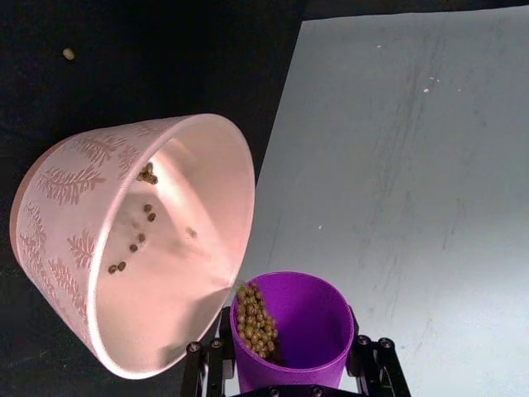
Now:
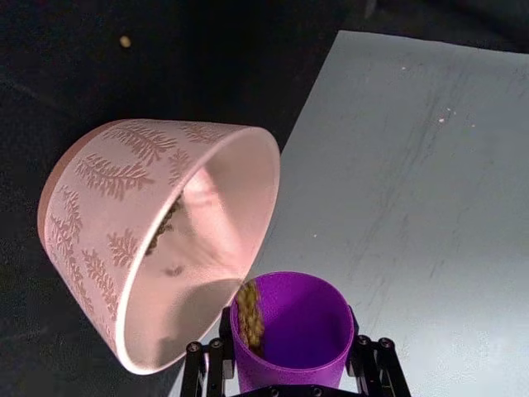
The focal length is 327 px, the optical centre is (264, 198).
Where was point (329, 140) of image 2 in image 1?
[318, 130]
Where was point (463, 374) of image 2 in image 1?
[493, 342]
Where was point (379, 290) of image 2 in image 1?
[394, 271]
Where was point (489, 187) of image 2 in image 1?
[486, 148]
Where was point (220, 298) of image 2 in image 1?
[215, 296]
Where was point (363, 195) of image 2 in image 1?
[361, 179]
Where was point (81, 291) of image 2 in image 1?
[56, 303]
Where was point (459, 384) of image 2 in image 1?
[491, 352]
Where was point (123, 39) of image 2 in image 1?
[66, 51]
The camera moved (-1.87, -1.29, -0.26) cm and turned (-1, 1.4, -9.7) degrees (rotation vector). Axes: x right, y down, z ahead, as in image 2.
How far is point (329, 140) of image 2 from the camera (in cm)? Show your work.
In image 1: (318, 130)
Lens distortion: small
With the camera's turn undone = (318, 130) rotated by (1, -1.4, 9.7) degrees = (321, 134)
Shift in x = 321 - 329 = -8 px, too small to triangulate
Depth by eye: about 72.2 cm
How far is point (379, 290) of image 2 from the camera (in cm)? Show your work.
In image 1: (394, 271)
Lens distortion: small
With the camera's turn undone = (394, 271) rotated by (1, -1.4, 9.7) degrees = (371, 284)
Shift in x = 371 - 379 = -8 px, too small to triangulate
Depth by eye: about 64.3 cm
